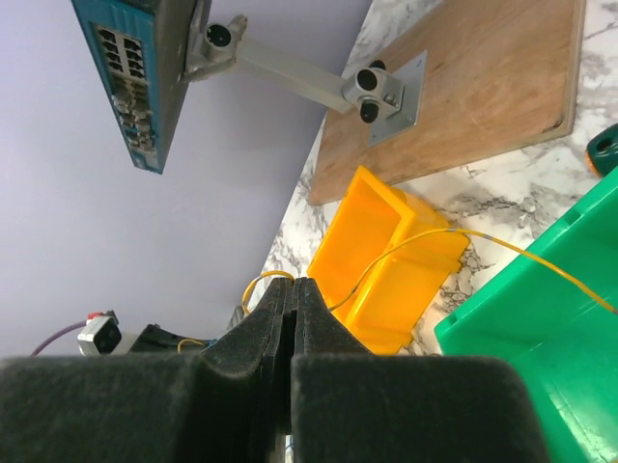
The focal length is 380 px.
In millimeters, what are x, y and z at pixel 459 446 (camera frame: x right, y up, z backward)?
(11, -16, -29)

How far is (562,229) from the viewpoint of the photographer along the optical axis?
18.5 centimetres

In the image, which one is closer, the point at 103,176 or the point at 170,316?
the point at 103,176

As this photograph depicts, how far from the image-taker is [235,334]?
8.7 cm

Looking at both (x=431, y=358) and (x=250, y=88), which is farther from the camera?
(x=250, y=88)

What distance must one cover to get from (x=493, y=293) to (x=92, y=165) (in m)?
0.750

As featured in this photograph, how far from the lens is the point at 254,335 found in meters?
0.085

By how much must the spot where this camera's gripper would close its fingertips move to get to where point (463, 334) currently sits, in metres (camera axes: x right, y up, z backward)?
(0.101, -0.043, -0.086)

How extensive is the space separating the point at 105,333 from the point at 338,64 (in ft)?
2.048

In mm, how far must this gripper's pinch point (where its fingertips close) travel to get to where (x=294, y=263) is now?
541

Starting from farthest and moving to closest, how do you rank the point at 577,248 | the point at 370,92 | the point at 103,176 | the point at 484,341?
the point at 103,176, the point at 370,92, the point at 484,341, the point at 577,248

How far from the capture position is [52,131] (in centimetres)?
68.2

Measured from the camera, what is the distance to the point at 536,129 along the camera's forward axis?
0.292 m

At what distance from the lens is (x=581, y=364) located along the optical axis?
0.757 ft

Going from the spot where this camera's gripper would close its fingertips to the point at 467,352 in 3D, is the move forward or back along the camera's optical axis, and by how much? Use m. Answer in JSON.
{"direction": "forward", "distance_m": 0.101}

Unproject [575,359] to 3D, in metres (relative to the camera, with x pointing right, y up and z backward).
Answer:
(0.166, -0.079, -0.235)

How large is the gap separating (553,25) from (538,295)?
230 millimetres

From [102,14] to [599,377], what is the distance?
1.159 feet

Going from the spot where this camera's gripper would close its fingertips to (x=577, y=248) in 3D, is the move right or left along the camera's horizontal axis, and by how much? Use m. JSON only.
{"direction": "right", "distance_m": 0.143}

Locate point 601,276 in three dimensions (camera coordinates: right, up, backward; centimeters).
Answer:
(16.4, -2.4, -21.2)

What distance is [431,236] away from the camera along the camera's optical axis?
1.040ft

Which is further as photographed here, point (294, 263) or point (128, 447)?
point (294, 263)

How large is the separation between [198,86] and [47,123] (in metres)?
0.276

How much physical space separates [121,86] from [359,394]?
339mm

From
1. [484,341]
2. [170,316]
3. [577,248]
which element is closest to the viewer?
[577,248]

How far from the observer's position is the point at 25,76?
640mm

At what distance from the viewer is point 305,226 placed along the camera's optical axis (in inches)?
27.00
